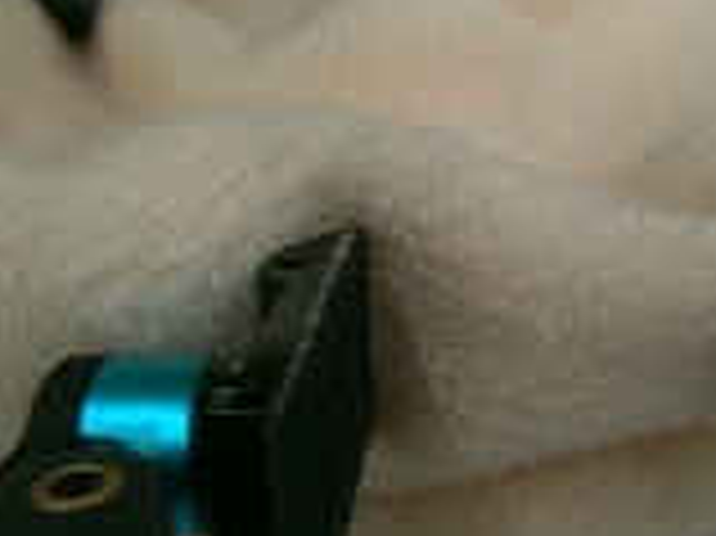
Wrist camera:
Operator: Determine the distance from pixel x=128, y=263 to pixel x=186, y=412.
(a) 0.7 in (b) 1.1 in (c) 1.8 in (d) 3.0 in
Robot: b
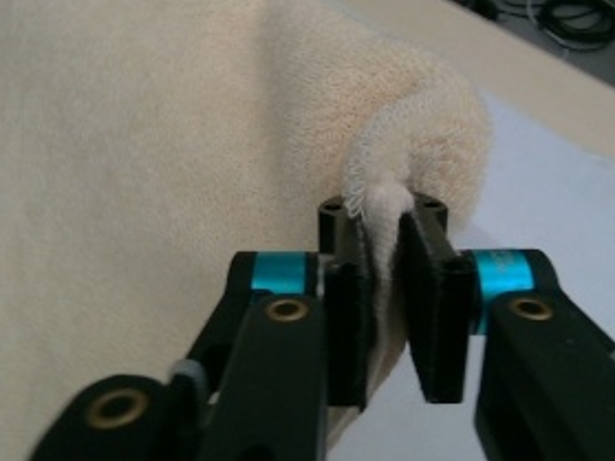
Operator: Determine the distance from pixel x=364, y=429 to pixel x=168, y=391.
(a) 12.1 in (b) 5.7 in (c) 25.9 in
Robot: b
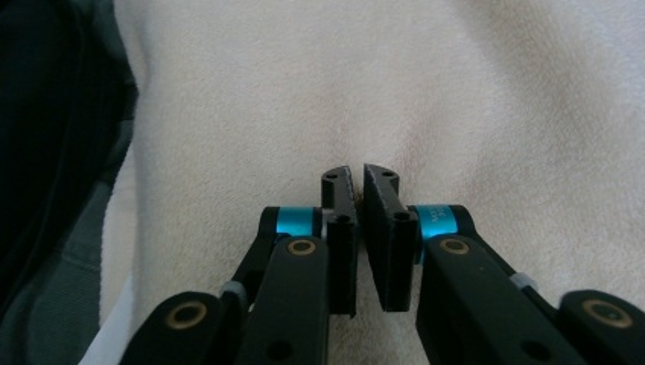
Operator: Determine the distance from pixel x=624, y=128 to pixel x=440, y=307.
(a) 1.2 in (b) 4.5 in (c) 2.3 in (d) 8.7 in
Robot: b
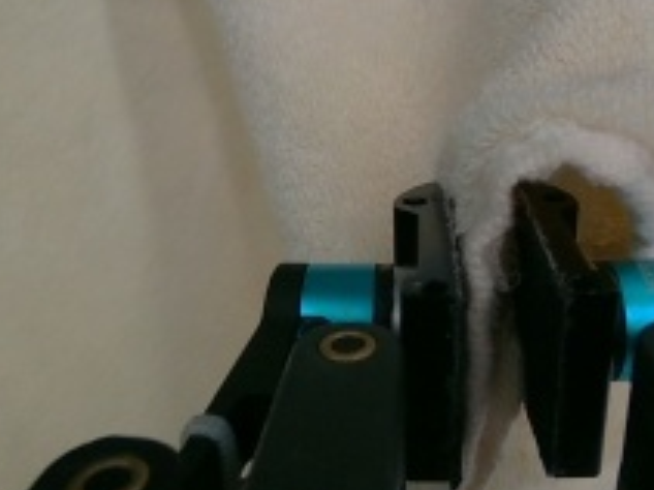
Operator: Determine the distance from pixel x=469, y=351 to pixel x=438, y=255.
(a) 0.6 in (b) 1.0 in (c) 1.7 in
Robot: a
